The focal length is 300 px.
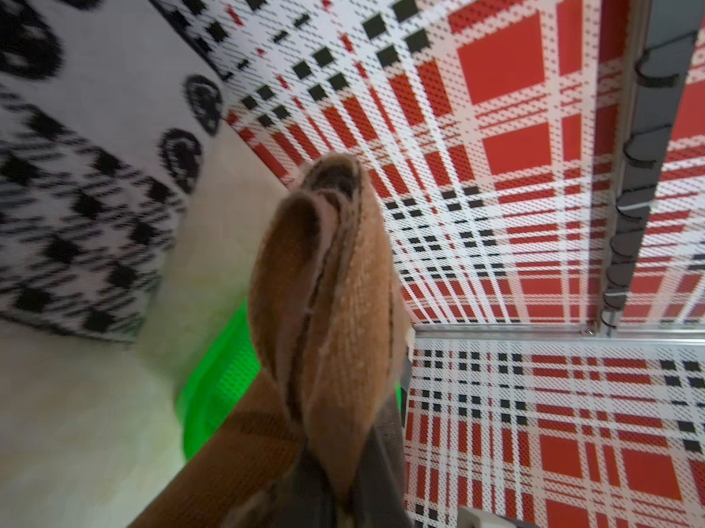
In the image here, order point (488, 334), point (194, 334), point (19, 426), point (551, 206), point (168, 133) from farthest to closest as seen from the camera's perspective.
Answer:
point (488, 334), point (551, 206), point (194, 334), point (168, 133), point (19, 426)

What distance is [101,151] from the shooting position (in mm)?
244

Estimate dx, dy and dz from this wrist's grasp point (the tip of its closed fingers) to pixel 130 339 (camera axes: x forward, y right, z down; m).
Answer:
(0.166, -0.199, 0.015)

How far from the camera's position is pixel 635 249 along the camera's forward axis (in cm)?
47.3

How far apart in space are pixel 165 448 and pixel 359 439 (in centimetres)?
34.0

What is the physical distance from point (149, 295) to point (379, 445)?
0.28m

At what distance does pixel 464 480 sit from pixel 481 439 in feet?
0.33

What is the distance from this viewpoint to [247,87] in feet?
1.28

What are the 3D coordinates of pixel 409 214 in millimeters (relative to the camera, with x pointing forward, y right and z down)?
(559, 104, -87)

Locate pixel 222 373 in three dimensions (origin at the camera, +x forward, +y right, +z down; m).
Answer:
(0.338, -0.152, 0.120)

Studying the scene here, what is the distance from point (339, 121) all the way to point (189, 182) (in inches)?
8.51

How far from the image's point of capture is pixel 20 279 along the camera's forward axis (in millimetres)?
200

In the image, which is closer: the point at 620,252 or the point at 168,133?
the point at 168,133

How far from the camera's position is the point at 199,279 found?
355 millimetres

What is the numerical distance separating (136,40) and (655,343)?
105.3cm

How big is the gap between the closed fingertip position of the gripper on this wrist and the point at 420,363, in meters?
0.91

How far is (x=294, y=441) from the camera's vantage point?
0.297ft

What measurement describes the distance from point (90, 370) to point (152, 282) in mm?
90

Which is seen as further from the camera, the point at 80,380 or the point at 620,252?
the point at 620,252

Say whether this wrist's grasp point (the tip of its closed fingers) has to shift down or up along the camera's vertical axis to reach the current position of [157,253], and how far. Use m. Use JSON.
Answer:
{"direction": "up", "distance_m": 0.059}

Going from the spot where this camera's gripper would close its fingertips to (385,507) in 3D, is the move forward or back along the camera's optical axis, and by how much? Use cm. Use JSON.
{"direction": "back", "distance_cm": 3.6}

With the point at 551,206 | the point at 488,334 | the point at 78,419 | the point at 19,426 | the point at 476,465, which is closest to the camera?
the point at 19,426

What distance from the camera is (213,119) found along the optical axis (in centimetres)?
34.7

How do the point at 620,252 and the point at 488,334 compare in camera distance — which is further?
the point at 488,334

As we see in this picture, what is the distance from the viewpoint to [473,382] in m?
0.85

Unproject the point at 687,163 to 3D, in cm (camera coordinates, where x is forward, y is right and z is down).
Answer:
(36.1, 38.4, -10.9)

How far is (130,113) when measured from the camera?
0.27 meters
